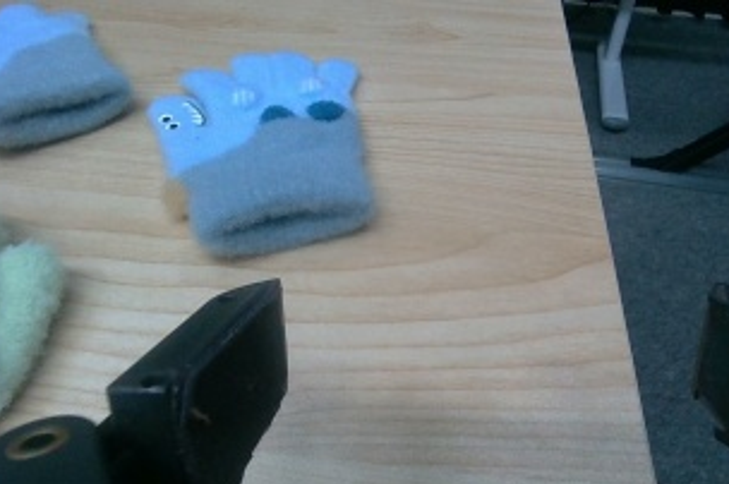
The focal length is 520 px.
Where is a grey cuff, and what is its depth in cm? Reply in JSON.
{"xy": [56, 94], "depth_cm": 19.2}
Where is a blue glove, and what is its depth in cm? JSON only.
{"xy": [260, 132], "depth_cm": 19.1}
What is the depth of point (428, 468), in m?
0.123
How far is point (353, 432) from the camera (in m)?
0.128
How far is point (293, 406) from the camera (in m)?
0.131
